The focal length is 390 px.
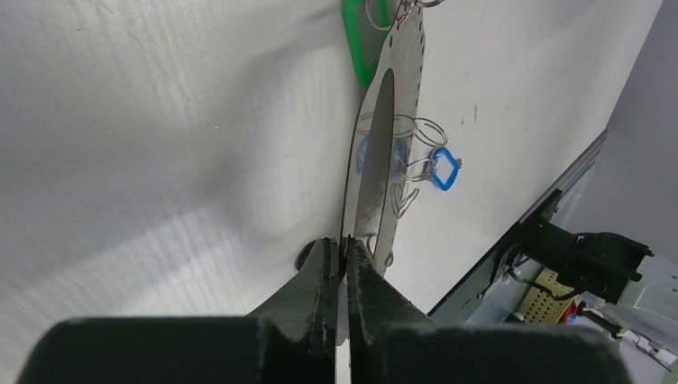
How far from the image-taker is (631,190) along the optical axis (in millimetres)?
731

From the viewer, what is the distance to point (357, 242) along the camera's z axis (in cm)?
13.7

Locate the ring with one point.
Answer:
(444,169)

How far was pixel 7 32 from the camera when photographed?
0.092 m

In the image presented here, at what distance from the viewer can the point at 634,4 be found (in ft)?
1.388

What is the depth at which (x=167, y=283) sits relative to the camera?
0.154 metres

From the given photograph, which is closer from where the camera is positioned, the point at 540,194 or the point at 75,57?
the point at 75,57

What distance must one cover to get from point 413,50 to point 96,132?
137 millimetres

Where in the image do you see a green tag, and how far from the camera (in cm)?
[358, 30], 16.3 cm

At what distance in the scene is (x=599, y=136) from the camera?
2.195 ft

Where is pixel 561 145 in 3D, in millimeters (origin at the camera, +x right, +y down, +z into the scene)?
(277, -58, 479)

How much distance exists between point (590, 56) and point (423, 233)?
27.9cm

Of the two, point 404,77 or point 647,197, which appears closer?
point 404,77

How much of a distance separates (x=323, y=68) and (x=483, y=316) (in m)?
0.608

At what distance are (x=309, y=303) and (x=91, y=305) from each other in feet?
0.317

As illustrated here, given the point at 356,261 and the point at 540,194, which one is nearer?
the point at 356,261

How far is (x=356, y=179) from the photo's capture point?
7.71 inches

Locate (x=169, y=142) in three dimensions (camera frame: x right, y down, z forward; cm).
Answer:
(-5.6, -1.6, 13.0)

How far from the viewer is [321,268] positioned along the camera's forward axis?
109 mm
